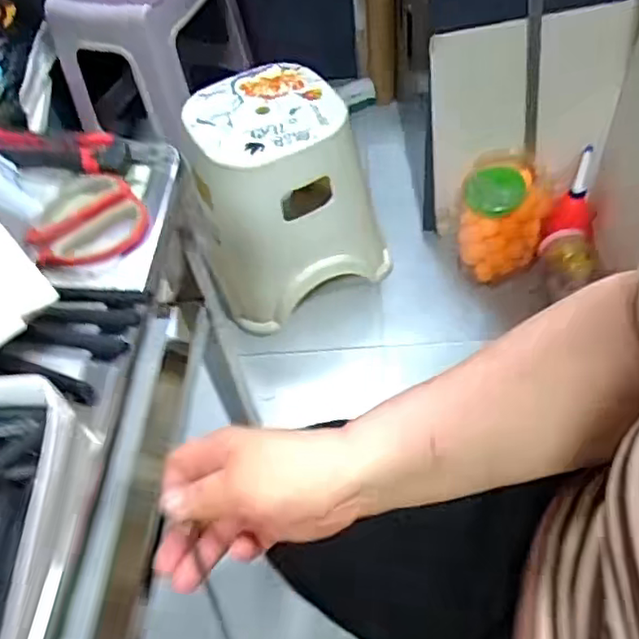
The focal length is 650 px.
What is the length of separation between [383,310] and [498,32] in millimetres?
534

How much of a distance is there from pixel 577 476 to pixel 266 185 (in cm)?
82.8

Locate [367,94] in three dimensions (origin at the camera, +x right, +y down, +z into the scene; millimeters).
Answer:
(126, -595, 1714)

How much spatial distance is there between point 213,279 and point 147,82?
421mm

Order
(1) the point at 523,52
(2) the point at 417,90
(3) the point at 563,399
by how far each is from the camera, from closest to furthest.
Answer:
(3) the point at 563,399
(1) the point at 523,52
(2) the point at 417,90

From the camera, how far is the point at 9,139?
1.829ft

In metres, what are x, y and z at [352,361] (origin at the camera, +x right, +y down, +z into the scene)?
(0.064, 0.081, 1.249)

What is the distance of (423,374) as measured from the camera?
1.247m

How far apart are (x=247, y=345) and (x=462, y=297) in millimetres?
451

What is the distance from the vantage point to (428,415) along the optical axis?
1.162ft

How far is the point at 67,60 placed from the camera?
1.329 m

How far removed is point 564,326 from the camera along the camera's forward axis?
0.367m

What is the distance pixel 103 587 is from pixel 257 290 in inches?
26.96

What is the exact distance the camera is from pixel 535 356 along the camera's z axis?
0.358m

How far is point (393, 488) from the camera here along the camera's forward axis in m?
0.350

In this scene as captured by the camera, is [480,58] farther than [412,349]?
No

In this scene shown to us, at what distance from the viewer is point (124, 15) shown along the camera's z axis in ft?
3.838

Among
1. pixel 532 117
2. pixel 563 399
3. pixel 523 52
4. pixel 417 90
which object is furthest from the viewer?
pixel 417 90

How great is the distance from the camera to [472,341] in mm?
1205

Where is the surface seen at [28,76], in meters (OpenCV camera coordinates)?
(-0.596, -0.498, 1.328)

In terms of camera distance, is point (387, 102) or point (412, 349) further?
point (387, 102)

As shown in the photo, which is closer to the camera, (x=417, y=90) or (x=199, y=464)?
(x=199, y=464)

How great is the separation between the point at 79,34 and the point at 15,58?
0.164 m
